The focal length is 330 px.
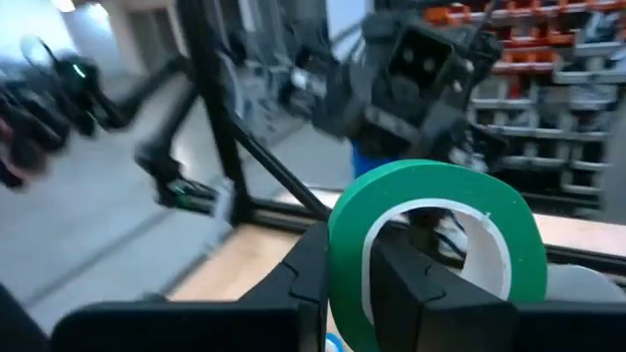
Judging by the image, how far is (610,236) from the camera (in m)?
0.517

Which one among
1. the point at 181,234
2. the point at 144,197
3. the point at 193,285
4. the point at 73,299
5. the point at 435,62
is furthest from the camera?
the point at 144,197

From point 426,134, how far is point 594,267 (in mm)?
421

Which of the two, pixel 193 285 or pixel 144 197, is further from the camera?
pixel 144 197

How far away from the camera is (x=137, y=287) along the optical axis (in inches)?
70.74

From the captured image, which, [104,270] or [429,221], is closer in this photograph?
[429,221]

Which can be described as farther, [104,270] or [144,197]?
[144,197]

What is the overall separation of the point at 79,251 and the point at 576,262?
2.658 metres

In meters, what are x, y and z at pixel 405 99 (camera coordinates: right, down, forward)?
(0.076, -0.063, 0.267)

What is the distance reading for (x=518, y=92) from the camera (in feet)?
6.069

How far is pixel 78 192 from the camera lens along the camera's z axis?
307.9cm

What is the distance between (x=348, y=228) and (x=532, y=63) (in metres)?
2.136

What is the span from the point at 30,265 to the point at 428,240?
8.699 ft

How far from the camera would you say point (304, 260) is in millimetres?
75

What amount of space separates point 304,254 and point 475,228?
0.056m

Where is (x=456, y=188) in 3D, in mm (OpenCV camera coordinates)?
(41, 3, 93)

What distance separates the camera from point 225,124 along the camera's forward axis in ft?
1.901

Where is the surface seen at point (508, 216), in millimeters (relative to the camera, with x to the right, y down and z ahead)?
(56, 11, 92)

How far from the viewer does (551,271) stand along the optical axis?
1.248ft

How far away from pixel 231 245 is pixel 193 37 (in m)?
0.377

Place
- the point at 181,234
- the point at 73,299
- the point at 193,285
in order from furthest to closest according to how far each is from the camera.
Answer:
the point at 181,234, the point at 73,299, the point at 193,285

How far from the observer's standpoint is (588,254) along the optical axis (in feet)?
1.562

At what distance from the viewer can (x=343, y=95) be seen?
9.96 inches
